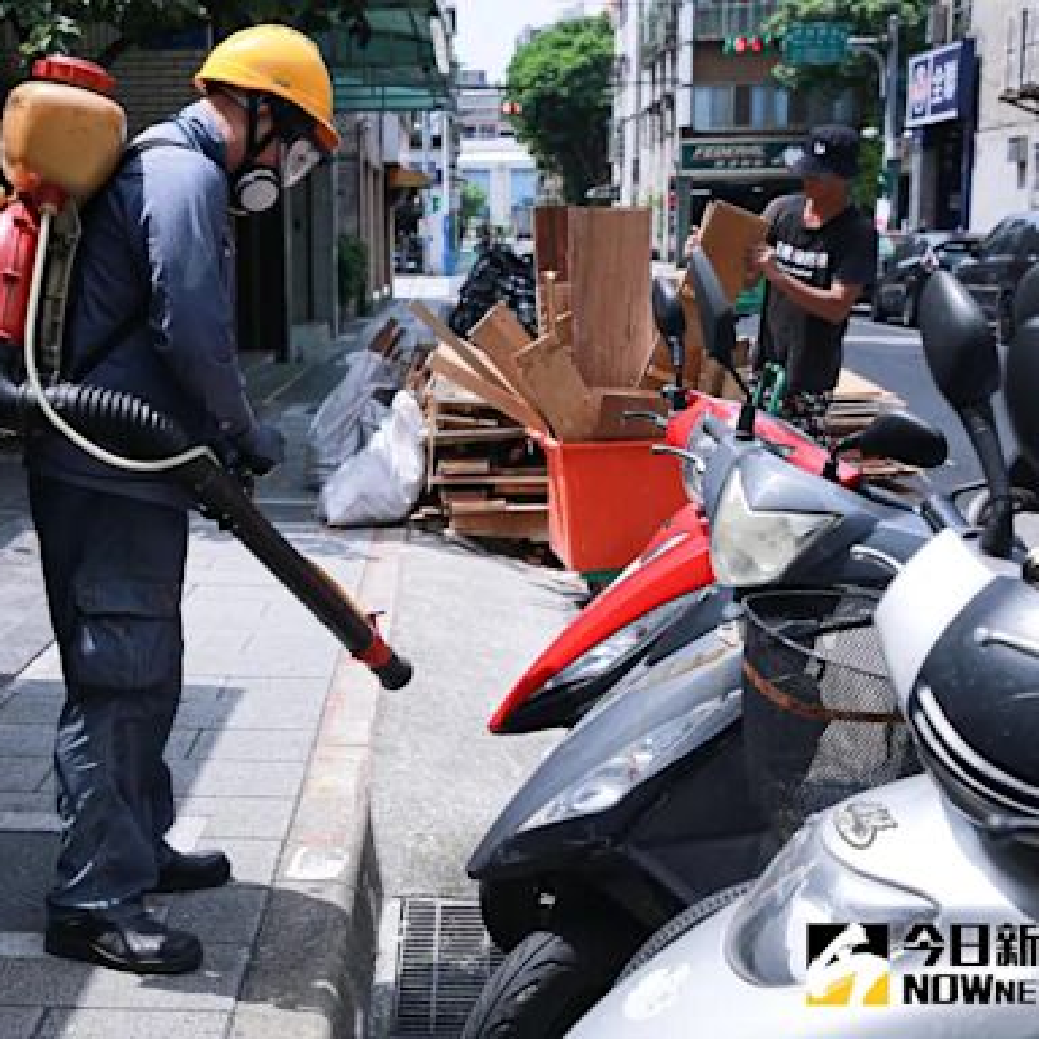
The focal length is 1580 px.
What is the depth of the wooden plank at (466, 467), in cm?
799.2
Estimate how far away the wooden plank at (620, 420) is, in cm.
685.2
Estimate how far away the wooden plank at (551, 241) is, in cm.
814.1
